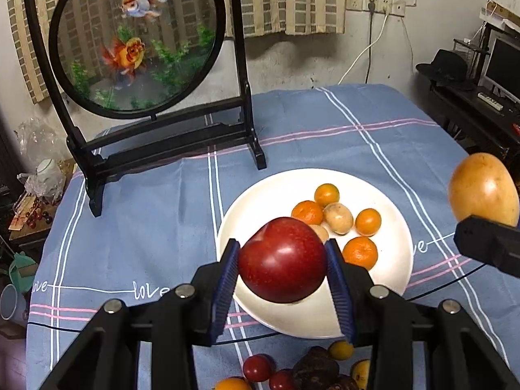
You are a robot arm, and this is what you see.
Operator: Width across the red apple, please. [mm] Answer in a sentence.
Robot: I'd say 39 mm.
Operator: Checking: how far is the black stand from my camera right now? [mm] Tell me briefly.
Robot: 291 mm, roughly.
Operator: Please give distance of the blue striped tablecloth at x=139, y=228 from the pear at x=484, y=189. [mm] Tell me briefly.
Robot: About 424 mm apart.
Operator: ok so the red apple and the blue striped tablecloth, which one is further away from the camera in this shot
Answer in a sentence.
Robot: The blue striped tablecloth lies farther out.
